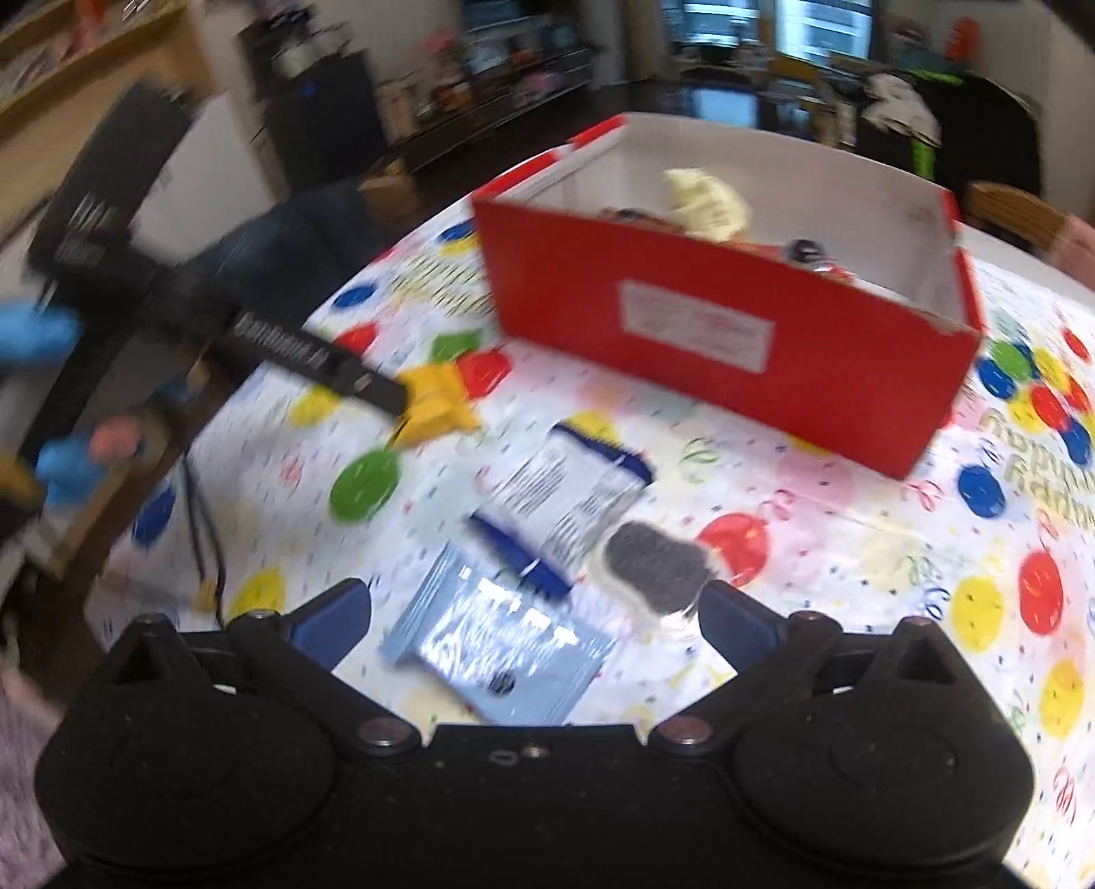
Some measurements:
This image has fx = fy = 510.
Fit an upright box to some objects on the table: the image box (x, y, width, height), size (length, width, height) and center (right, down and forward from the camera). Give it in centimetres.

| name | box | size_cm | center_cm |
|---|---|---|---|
| white and blue packet | [469, 423, 185, 177] | [7.9, 5.9, 1.8] | [0.6, 3.0, 24.8] |

